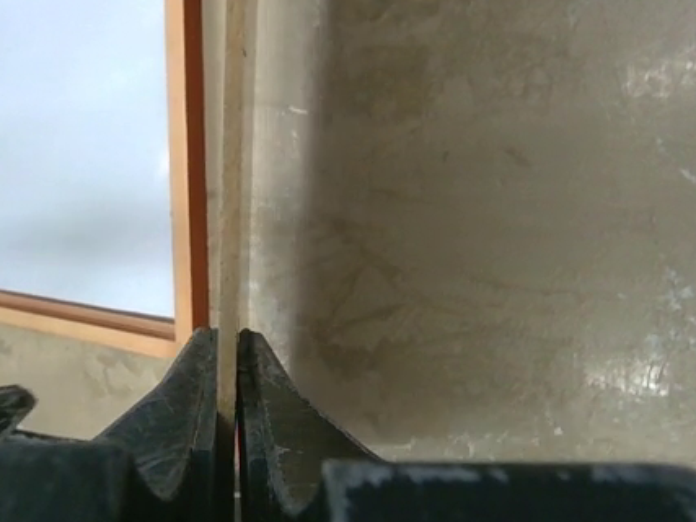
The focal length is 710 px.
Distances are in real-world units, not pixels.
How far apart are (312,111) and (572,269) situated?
16.1cm

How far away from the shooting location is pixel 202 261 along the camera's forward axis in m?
0.446

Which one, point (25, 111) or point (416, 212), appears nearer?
point (416, 212)

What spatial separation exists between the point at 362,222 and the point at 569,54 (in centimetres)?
13.5

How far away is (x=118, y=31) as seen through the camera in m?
0.449

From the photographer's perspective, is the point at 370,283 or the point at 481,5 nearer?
the point at 481,5

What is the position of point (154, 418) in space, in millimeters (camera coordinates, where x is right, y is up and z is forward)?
(-26, -21, 92)

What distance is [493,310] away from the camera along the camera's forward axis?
15.08 inches

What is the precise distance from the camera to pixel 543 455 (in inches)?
15.26

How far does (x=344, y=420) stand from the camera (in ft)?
1.419

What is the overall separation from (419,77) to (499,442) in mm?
197

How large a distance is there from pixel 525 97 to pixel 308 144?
0.120 meters

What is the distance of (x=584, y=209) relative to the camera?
0.356m

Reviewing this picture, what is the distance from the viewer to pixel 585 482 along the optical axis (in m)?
0.035

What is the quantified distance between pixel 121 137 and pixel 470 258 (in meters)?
0.245

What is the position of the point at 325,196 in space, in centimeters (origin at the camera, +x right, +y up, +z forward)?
(-1.5, 3.7, 41.0)

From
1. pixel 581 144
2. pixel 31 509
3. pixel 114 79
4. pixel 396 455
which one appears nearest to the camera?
pixel 31 509

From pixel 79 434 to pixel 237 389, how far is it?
1.579 ft

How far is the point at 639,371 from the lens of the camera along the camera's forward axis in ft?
1.184

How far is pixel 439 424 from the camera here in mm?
407

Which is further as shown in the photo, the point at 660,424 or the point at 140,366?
the point at 140,366

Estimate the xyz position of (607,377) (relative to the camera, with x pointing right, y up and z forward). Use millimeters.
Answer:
(123, -56, 367)

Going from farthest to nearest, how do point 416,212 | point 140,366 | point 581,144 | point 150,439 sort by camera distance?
point 140,366 > point 416,212 > point 581,144 > point 150,439
